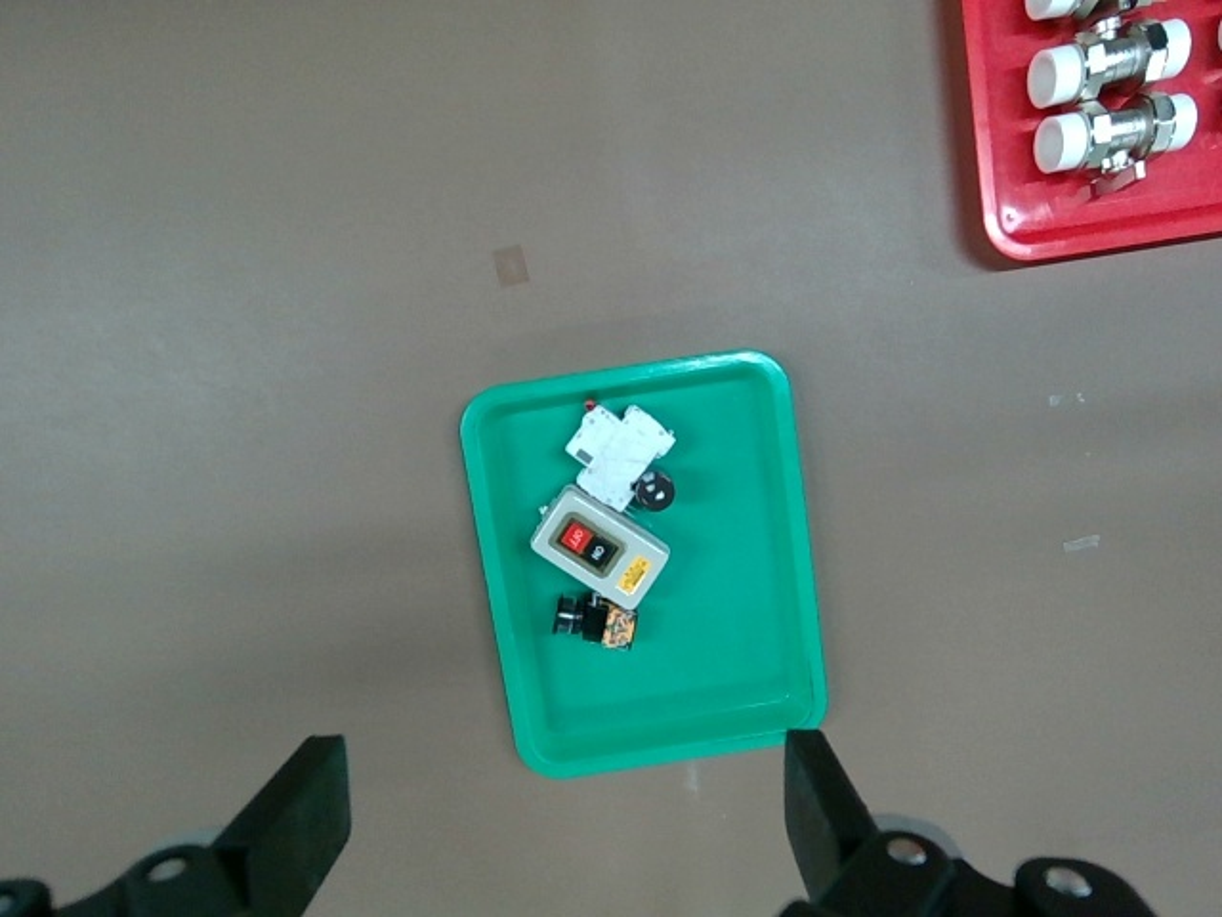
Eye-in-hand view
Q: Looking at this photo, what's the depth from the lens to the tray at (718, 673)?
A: ~0.640 m
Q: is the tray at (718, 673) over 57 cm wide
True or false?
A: false
